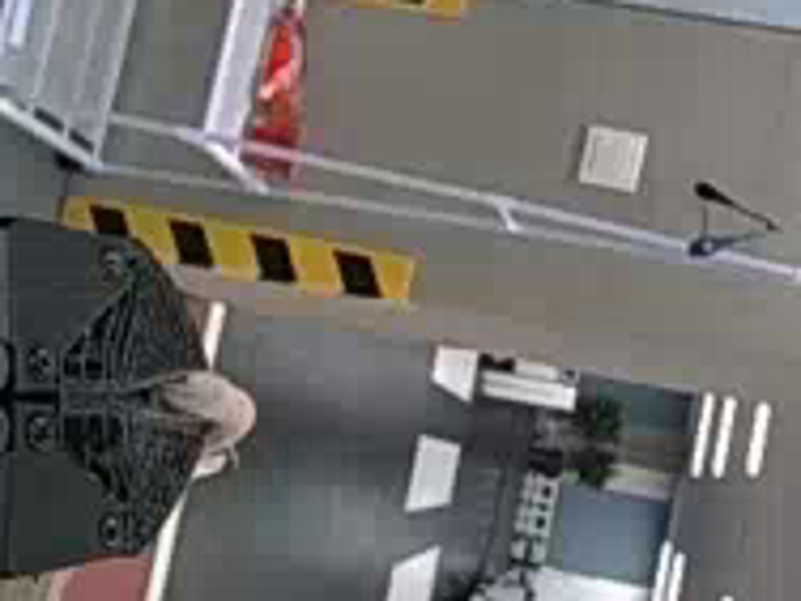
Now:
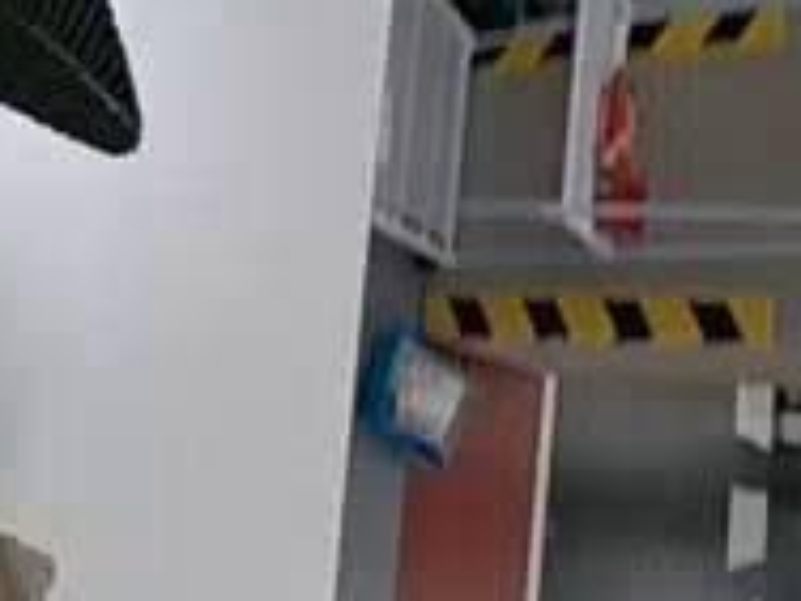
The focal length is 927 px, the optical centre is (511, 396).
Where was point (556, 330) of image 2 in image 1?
[199, 257]
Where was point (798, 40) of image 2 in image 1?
[478, 15]
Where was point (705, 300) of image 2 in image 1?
[349, 251]
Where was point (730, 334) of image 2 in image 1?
[369, 289]
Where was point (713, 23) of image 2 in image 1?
out of view
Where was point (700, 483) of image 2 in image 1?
[385, 428]
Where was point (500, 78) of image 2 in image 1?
out of view
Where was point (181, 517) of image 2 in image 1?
out of view
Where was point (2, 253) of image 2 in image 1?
out of view
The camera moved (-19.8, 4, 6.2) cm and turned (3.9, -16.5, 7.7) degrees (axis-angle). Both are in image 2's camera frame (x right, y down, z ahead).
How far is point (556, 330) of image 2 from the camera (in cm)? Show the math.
Match in image 1: (199, 257)
Lens distortion: small
Corrected for the turn = (199, 257) rotated by (-3.9, 16.5, -7.7) degrees = (467, 350)
Shift in x = 467 - 556 = -89 px
Pixels from centre = 467 - 511 = -44 px
Depth = (focal length * move right - pixels from centre * move ahead) / shift = (927 * (-19.8) - (-44) * 6.2) / (-89) = (-18354.6 - (-272.8)) / (-89) = -18081.8 / (-89) = 203.2 cm
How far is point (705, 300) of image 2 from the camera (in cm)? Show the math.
Match in image 1: (349, 251)
Lens distortion: small
Corrected for the turn = (349, 251) rotated by (-3.9, 16.5, -7.7) degrees = (604, 321)
Shift in x = 604 - 705 = -101 px
Pixels from centre = 604 - 511 = 93 px
Depth = (focal length * move right - pixels from centre * move ahead) / shift = (927 * (-19.8) - 93 * 6.2) / (-101) = (-18354.6 - 576.6) / (-101) = -18931.2 / (-101) = 187.4 cm
